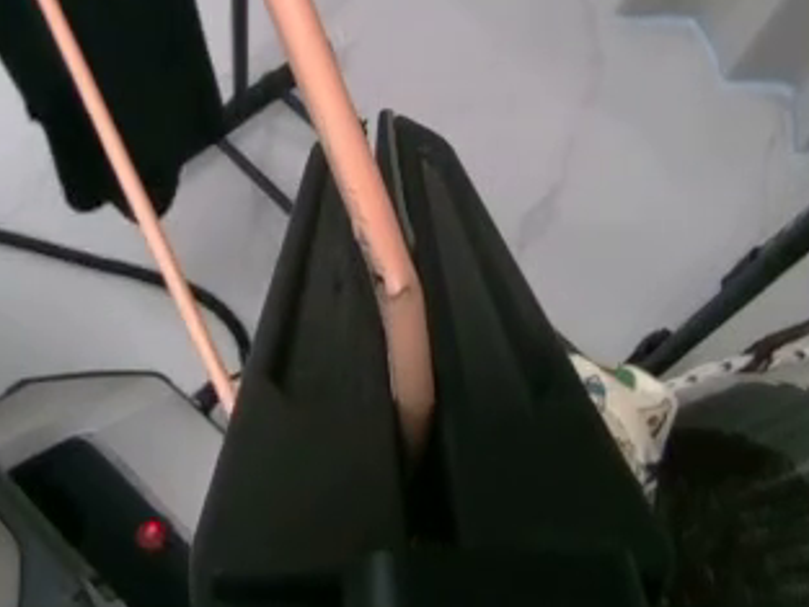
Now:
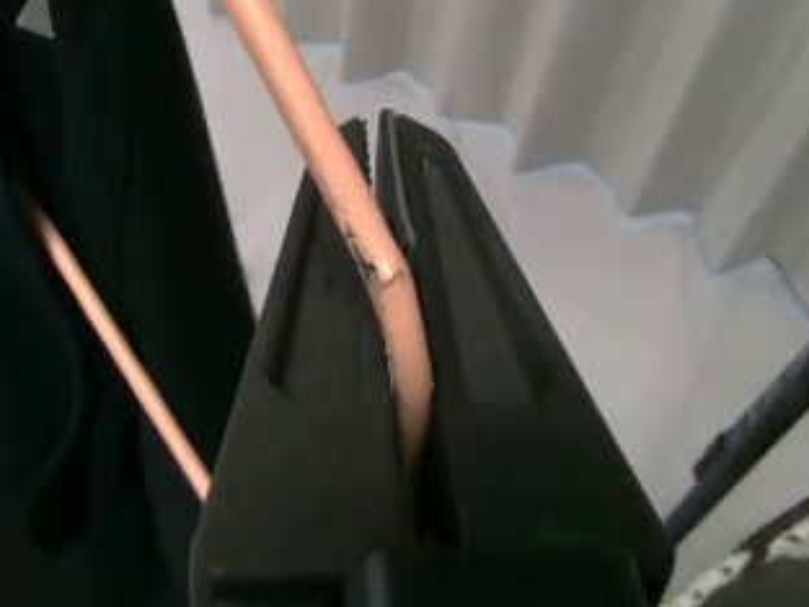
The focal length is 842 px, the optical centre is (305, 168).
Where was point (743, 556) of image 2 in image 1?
[745, 358]
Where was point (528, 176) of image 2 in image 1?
[633, 18]
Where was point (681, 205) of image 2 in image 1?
[786, 71]
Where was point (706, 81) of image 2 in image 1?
out of view
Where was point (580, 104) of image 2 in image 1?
out of view
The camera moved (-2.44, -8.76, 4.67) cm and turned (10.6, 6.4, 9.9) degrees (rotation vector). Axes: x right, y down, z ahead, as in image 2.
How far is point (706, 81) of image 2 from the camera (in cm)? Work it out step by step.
Match in image 1: out of view, so can't triangulate
Depth by eye ≈ 132.1 cm
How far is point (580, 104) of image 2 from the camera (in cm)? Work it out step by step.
Match in image 1: out of view, so can't triangulate
Depth by eye ≈ 152.7 cm
